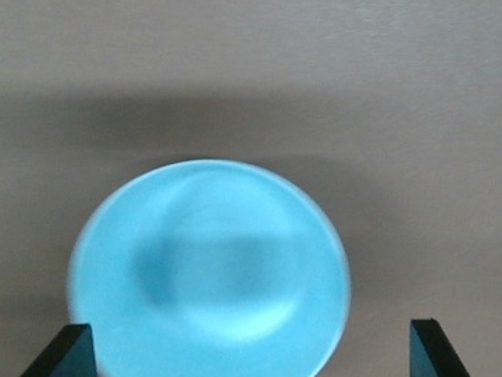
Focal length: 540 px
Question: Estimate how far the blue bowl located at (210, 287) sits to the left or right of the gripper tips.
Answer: left: 3.0 cm

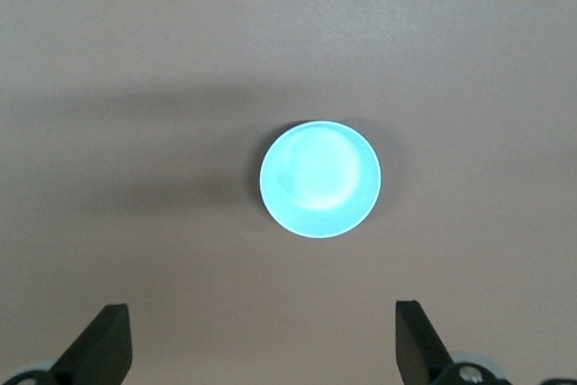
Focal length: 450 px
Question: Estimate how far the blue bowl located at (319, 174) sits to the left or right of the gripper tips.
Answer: right: 4.3 cm

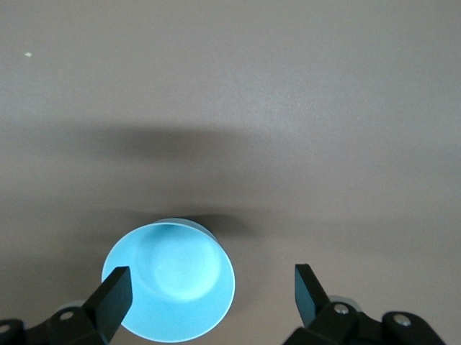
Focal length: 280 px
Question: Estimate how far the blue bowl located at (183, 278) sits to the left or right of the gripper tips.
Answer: left: 4.1 cm

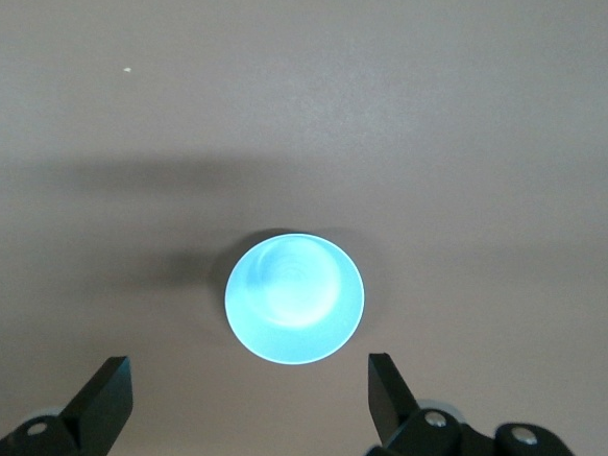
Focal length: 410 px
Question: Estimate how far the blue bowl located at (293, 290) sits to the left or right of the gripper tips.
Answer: right: 2.9 cm

